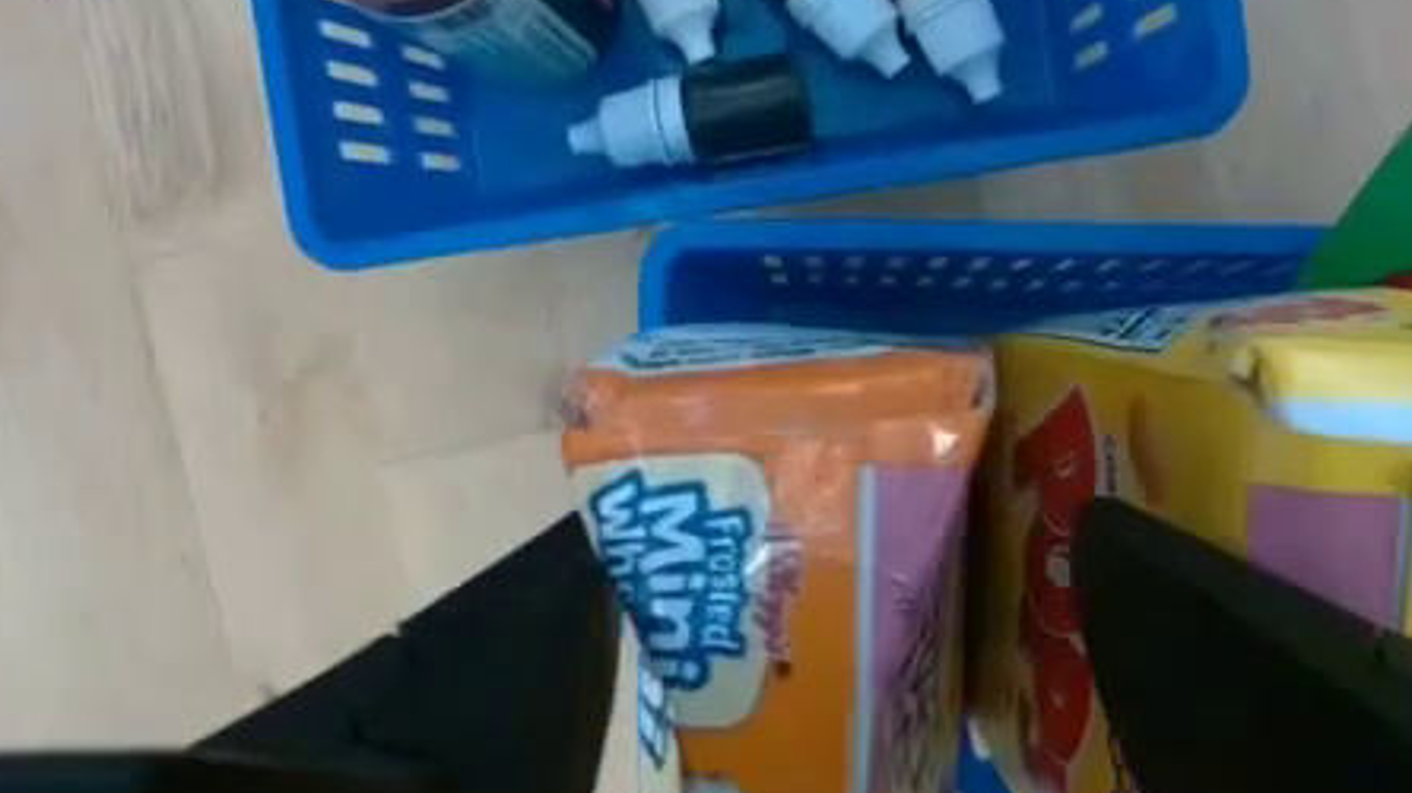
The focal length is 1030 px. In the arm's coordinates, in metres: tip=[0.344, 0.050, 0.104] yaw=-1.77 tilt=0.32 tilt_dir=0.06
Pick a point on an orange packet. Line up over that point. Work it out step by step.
Orange packet: pixel (772, 604)
Going straight down, the gripper lands at: (842, 535)
Offset right in the image ≈ -0.006 m
Offset up in the image ≈ -0.001 m
Image right, in the arm's axes = (cos(yaw), sin(yaw)) = (cos(-1.77), sin(-1.77)) = (-0.198, -0.980)
Image up, in the arm's axes = (-sin(yaw), cos(yaw)) = (0.980, -0.198)
Move = offset right × image right + offset up × image up = -0.006 × (-0.198, -0.980) + (-0.001) × (0.980, -0.198) = (0.000, 0.006) m
Goal = tip + move = (0.344, 0.050) + (0.000, 0.006) = (0.344, 0.056) m
Distance to move = √(0.000² + 0.006²) = 0.006 m
Already lined up (within 0.02 m)? 0.006 < 0.02, so yes
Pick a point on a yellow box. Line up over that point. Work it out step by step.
Yellow box: pixel (1312, 537)
Going straight down, the gripper lands at: (842, 535)
Offset right in the image ≈ 0.040 m
Offset up in the image ≈ 0.004 m
Image right, in the arm's axes = (cos(yaw), sin(yaw)) = (cos(-1.77), sin(-1.77)) = (-0.198, -0.980)
Image up, in the arm's axes = (-sin(yaw), cos(yaw)) = (0.980, -0.198)
Move = offset right × image right + offset up × image up = 0.040 × (-0.198, -0.980) + 0.004 × (0.980, -0.198) = (-0.004, -0.040) m
Goal = tip + move = (0.344, 0.050) + (-0.004, -0.040) = (0.340, 0.010) m
Distance to move = √((-0.004)² + (-0.040)²) = 0.040 m
Already lined up (within 0.02 m)? 0.040 ≥ 0.02, so no
